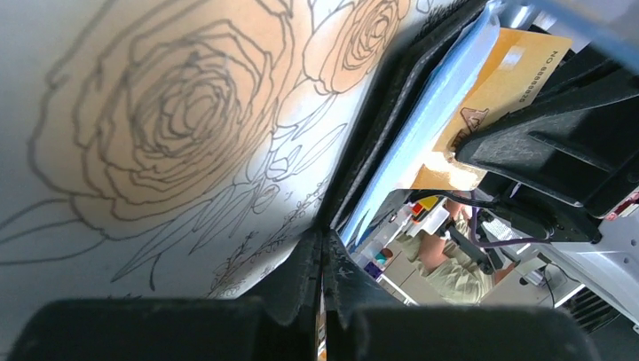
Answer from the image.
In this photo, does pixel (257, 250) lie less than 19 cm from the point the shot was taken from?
Yes
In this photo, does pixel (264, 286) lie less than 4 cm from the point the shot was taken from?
No
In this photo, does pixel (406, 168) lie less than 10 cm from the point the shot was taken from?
No
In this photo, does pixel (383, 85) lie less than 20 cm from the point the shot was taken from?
Yes
